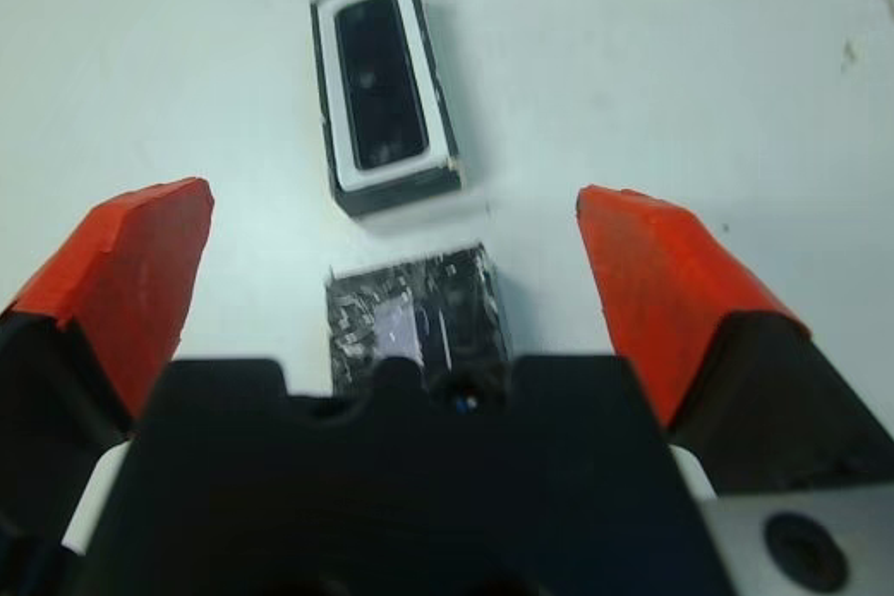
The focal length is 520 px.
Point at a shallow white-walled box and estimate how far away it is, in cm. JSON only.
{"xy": [385, 112], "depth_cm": 21.4}
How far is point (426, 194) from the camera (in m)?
0.215
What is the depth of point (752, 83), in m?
0.193
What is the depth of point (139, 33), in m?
0.356
